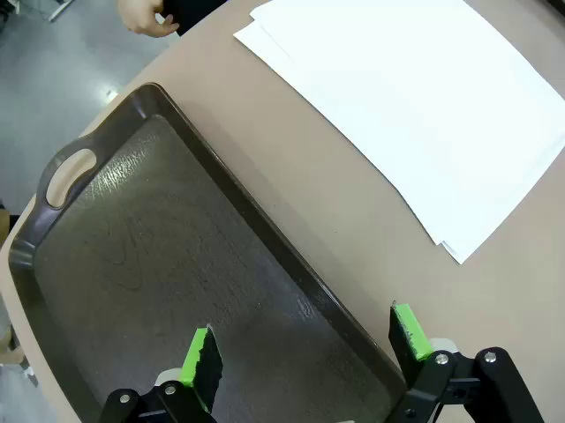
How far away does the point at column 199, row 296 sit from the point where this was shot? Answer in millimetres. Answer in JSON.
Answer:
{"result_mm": 252}
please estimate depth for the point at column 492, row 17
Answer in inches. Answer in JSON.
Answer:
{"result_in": 9.4}
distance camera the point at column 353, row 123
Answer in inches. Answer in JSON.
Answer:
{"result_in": 9.8}
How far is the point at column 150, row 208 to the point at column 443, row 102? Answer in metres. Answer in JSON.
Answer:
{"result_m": 0.276}
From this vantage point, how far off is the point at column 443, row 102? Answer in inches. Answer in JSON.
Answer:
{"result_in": 9.4}
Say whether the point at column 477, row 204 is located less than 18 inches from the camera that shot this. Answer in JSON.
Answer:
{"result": true}
